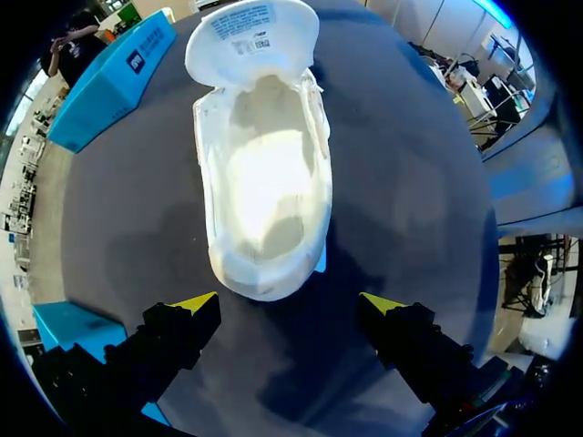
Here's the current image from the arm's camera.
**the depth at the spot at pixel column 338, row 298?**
18.7 centimetres

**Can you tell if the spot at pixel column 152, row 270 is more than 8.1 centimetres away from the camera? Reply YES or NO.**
YES

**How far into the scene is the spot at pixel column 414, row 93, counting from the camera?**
22.1 centimetres

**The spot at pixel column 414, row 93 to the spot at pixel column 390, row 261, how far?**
28.6 centimetres

